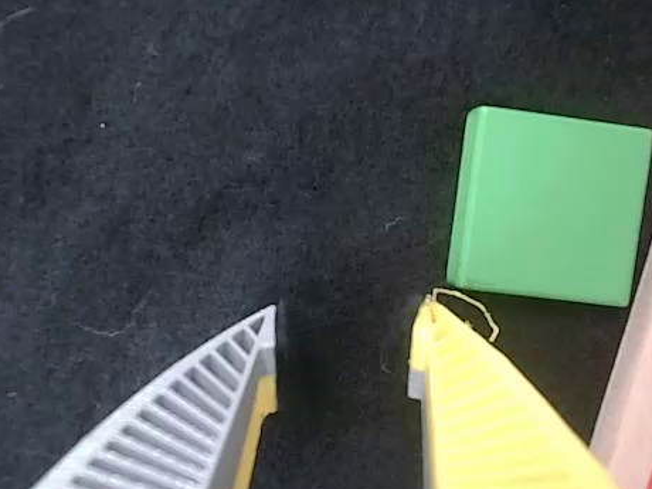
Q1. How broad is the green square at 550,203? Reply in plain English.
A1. Close to 3.5 centimeters.

